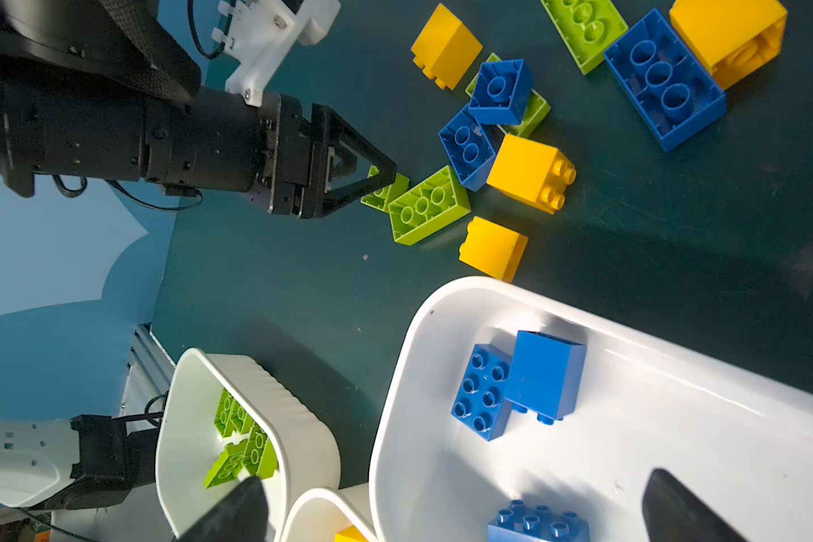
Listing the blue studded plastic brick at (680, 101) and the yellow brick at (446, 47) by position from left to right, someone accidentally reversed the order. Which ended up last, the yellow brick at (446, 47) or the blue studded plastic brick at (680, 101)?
The yellow brick
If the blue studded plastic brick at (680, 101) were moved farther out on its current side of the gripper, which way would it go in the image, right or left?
Right
